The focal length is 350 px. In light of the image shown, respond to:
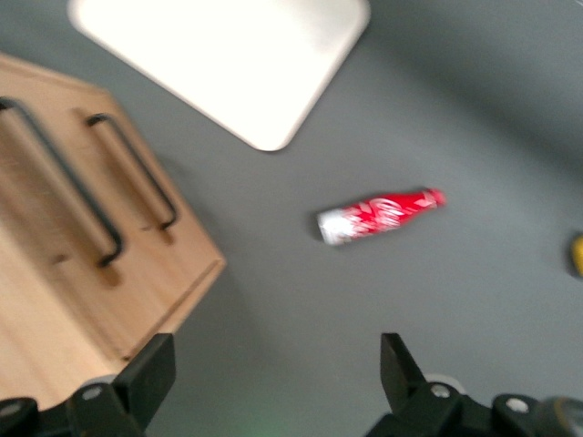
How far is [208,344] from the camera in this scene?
64.2 centimetres

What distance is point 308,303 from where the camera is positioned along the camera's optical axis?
2.024 ft

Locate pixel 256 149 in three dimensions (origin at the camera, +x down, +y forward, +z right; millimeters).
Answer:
(-112, 569, -64)

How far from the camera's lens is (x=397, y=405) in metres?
0.113

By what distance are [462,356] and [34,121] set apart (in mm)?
705

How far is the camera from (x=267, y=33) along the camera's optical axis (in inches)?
20.97

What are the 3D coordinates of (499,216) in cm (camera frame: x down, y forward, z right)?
(-0.5, 57.2, 33.4)

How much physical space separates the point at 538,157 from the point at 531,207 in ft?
0.264

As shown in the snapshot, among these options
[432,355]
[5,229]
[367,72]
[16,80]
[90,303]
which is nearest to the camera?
[5,229]

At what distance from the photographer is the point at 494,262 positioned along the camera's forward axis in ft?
1.927

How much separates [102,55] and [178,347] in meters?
0.513

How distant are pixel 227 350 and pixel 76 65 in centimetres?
54.4

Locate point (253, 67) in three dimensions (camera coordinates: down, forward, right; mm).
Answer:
(-235, 543, -65)

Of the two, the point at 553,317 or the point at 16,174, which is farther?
the point at 553,317

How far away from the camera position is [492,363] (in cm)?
62.4

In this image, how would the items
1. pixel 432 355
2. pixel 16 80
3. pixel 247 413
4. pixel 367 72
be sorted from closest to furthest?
pixel 16 80, pixel 367 72, pixel 432 355, pixel 247 413

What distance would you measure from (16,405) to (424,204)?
1.741 feet

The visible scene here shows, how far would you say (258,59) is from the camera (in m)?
0.541

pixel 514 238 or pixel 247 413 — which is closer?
pixel 514 238

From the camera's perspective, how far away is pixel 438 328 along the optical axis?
615 mm

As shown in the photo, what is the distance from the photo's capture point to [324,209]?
0.583m

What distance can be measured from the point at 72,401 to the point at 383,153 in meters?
0.530

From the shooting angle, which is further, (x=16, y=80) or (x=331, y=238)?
(x=331, y=238)
